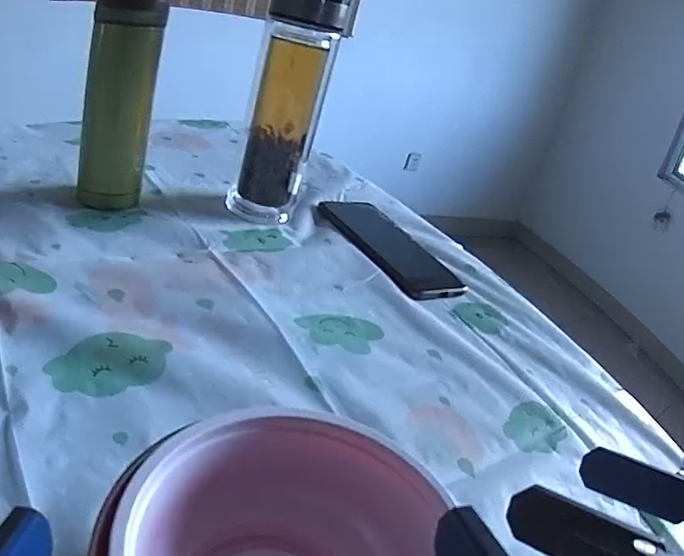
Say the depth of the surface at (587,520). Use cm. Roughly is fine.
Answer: 13
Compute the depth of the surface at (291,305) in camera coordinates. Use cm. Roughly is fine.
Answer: 36
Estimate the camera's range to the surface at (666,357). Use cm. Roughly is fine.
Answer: 264
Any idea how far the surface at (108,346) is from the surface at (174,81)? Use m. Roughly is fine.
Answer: 1.69
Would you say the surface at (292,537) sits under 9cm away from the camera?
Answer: No.
